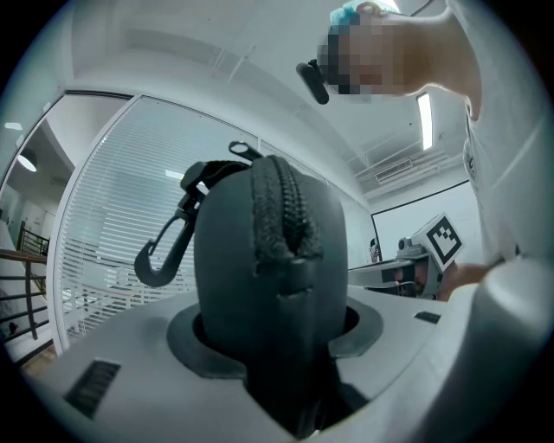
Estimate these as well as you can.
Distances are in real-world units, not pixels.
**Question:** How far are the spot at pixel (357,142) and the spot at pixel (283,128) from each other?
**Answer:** 1.75 m.

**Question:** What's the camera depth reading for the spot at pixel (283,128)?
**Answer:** 1.46 m.

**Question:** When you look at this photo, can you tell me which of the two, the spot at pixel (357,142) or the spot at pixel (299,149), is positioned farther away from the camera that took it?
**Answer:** The spot at pixel (357,142).

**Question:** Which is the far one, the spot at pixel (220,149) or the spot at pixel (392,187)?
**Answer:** The spot at pixel (392,187).

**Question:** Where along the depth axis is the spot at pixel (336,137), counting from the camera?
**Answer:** 2.11 m.

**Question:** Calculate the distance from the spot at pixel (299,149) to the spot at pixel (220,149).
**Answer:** 1.08 m.

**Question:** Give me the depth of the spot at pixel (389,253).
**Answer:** 1.03 m.

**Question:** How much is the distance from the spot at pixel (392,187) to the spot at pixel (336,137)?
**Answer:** 1.87 m.

